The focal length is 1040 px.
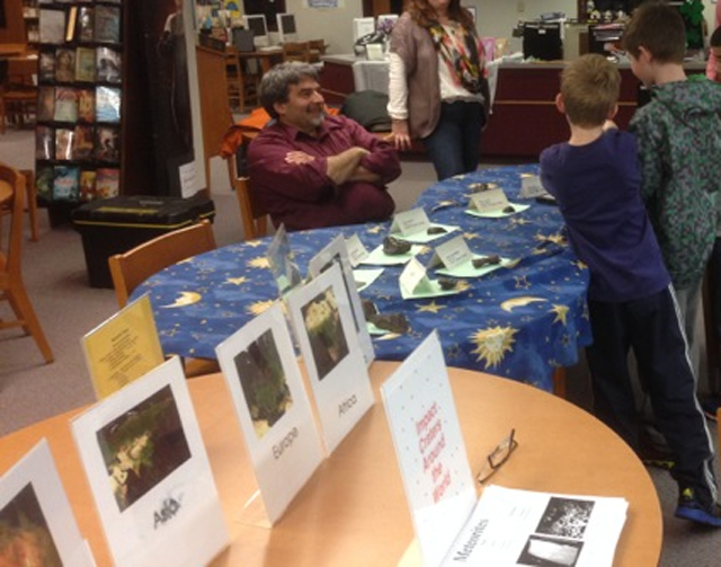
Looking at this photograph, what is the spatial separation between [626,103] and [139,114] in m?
3.36

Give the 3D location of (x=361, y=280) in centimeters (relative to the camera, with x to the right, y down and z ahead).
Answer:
(0, -1, 262)

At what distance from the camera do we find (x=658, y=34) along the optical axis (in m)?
2.87

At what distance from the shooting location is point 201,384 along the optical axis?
2.06 meters

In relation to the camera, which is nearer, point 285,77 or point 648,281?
point 648,281

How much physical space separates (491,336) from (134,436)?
111 cm

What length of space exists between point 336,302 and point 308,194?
6.33 ft

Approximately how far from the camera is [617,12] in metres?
8.14

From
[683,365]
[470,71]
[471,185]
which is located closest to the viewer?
[683,365]

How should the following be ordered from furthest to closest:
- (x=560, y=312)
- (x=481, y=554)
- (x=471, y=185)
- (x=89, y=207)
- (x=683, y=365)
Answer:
(x=89, y=207) > (x=471, y=185) > (x=683, y=365) > (x=560, y=312) > (x=481, y=554)

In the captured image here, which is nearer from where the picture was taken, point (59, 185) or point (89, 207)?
point (89, 207)

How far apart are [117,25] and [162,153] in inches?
31.7

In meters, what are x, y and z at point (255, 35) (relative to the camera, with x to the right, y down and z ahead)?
(-1.23, -2.89, 12.17)

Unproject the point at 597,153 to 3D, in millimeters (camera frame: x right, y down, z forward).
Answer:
(601, -328, 2645)

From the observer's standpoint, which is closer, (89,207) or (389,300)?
(389,300)

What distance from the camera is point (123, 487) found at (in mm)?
1207

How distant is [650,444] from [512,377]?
1131mm

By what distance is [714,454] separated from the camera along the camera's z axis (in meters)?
2.97

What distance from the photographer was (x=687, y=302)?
10.2 feet

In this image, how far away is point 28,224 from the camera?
22.6 ft

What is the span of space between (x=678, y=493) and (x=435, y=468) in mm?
1788

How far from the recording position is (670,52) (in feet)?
9.47

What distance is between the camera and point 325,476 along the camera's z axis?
1.62 metres
